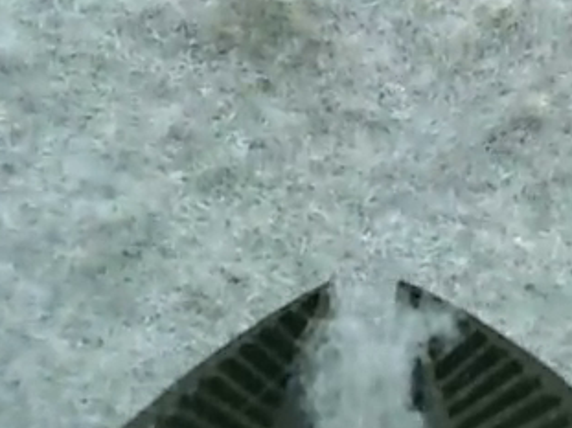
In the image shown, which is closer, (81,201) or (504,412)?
(504,412)

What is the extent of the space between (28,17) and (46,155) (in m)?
0.024

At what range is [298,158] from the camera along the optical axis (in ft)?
0.460

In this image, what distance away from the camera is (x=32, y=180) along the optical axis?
145 millimetres

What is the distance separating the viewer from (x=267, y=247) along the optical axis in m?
0.140

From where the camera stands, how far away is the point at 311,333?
5.06 inches

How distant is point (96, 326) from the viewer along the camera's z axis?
142 mm

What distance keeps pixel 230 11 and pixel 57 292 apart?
5.5 centimetres

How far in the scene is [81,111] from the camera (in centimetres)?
14.5

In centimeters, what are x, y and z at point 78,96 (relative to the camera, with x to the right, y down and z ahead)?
(-3.5, -2.0, 14.6)

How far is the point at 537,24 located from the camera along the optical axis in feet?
0.447

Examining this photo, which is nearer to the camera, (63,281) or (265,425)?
(265,425)

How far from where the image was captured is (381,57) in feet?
0.458

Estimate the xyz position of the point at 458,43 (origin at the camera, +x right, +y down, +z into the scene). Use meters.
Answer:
(0.029, -0.029, 0.138)

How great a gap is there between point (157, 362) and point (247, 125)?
0.042m

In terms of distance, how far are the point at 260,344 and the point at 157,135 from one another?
0.148 feet

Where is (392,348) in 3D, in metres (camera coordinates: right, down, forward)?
(0.017, 0.022, 0.135)

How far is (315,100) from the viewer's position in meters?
0.140

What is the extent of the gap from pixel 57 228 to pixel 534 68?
0.276ft

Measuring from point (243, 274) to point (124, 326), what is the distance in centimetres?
2.1
